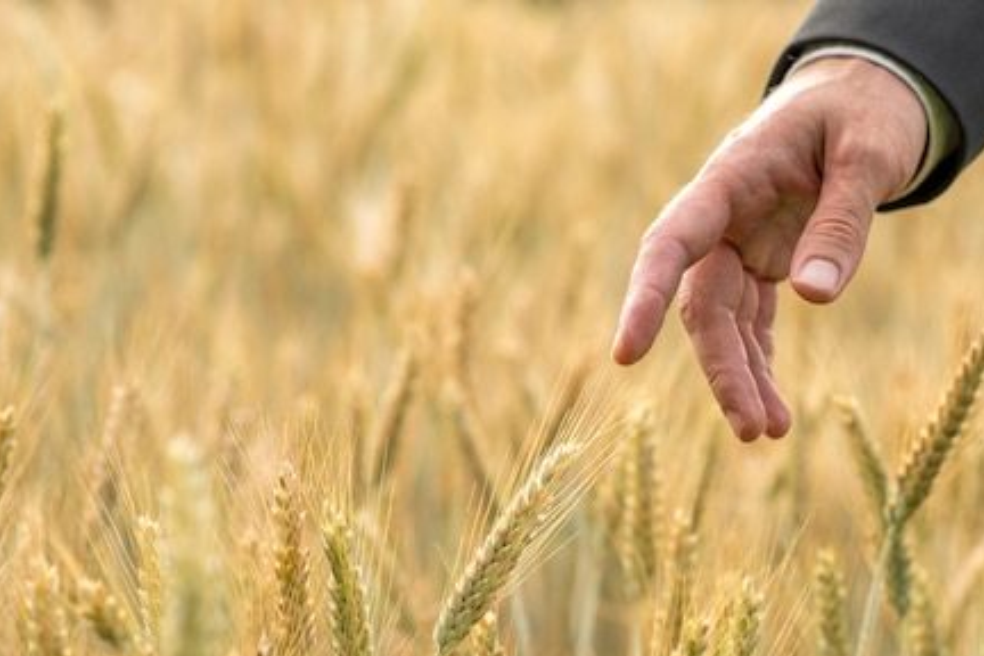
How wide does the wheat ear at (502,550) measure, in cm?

1.5

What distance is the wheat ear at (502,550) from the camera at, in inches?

35.3

